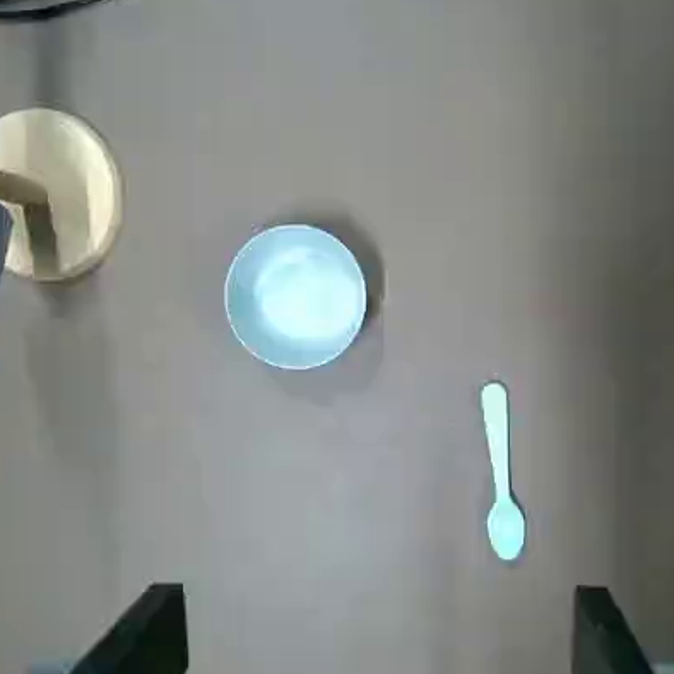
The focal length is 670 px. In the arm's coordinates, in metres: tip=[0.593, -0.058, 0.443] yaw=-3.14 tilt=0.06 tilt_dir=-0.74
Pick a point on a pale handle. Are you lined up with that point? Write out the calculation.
Pale handle: pixel (493, 397)
Where the gripper would land: (438, 394)
Gap right in the image ≈ 0.049 m
Gap up in the image ≈ -0.002 m
Image right, in the arm's axes = (cos(yaw), sin(yaw)) = (cos(-3.14), sin(-3.14)) = (-1.000, -0.002)
Image up, in the arm's axes = (-sin(yaw), cos(yaw)) = (0.002, -1.000)
Move = gap right × image right + gap up × image up = 0.049 × (-1.000, -0.002) + (-0.002) × (0.002, -1.000) = (-0.049, 0.002) m
New position = tip + move = (0.593, -0.058) + (-0.049, 0.002) = (0.544, -0.056) m
Length of the move = √((-0.049)² + 0.002²) = 0.049 m
Lined up (within 0.02 m)? 0.049 ≥ 0.02, so no
